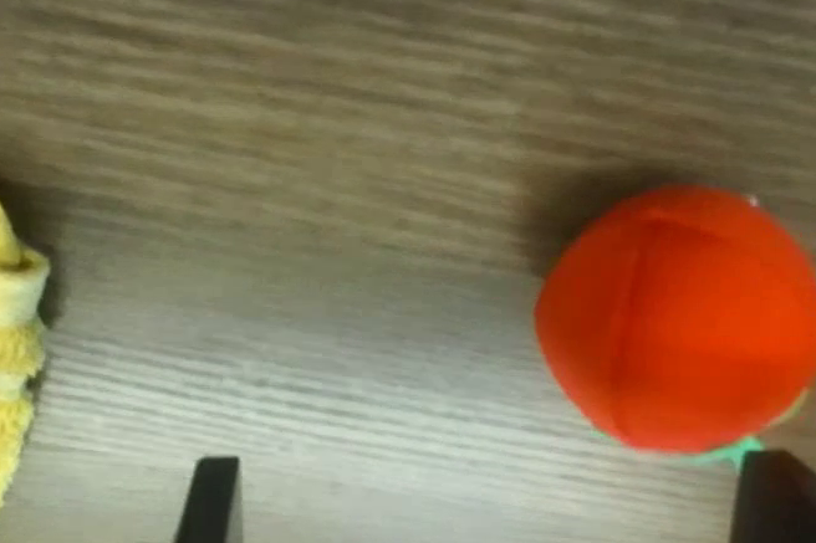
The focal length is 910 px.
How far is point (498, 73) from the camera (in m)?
0.166
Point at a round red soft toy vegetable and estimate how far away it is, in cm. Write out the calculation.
Location: (682, 316)
Edge pixels: (589, 418), (781, 226)
Size in the image = √((781 - 589)² + (418 - 226)²) = 272 px
Real size ≈ 4.7 cm
Depth = focal length · real size / size in the image = 910 · 4.7 / 272 = 15.7 cm
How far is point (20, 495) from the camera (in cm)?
24.6
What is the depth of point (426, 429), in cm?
22.3
